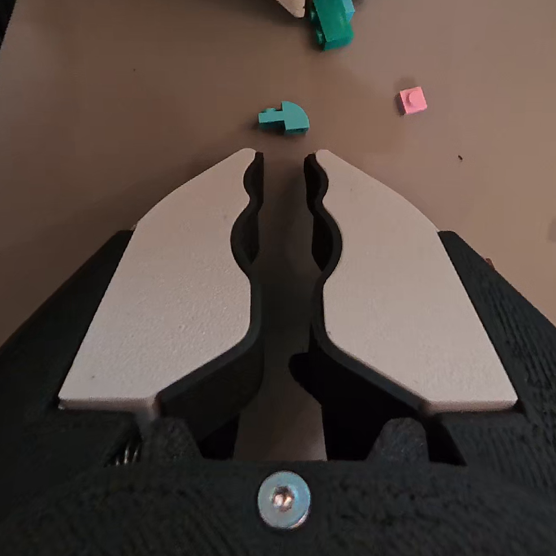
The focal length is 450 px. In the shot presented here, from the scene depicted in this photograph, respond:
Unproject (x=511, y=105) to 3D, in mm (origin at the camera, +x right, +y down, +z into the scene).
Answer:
(84, -63, 152)

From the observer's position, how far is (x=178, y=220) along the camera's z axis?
97mm

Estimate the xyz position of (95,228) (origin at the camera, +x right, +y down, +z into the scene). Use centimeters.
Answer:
(-5.7, -1.8, 14.4)

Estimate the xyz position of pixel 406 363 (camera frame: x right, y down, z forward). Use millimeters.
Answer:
(20, 12, 73)

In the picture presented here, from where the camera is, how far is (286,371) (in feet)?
0.500

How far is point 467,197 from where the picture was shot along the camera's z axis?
0.153 meters

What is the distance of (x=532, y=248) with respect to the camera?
0.511ft

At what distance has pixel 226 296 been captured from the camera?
83 mm

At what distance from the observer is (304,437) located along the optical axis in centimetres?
15.4

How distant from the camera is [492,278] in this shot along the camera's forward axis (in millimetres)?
85

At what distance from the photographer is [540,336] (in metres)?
0.076

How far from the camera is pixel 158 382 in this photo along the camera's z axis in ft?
0.233
